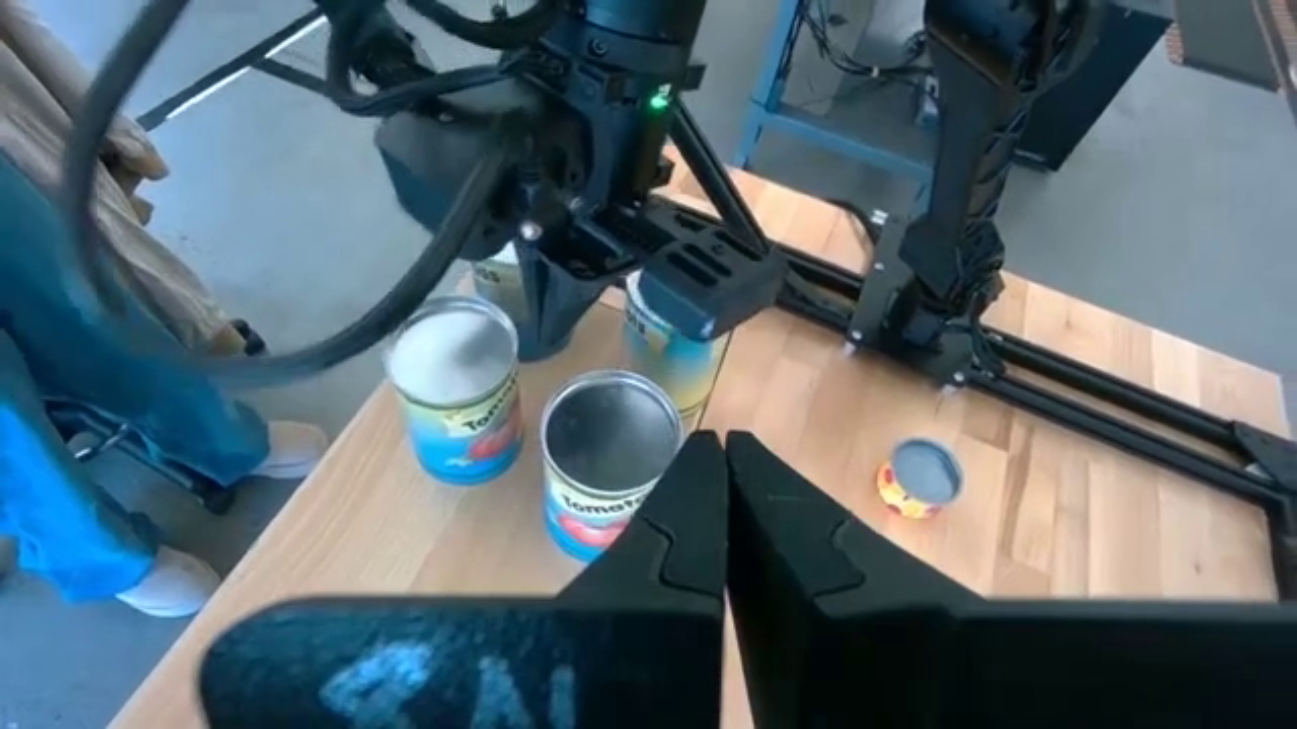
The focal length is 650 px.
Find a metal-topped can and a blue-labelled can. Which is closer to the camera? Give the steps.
Metal-topped can: pixel (677, 361), depth: about 37.4 cm
Blue-labelled can: pixel (452, 353), depth: about 32.4 cm
Depths: 32.4 < 37.4
Closer: blue-labelled can
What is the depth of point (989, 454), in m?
0.62
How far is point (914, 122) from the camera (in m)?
2.00
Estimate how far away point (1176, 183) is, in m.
2.46
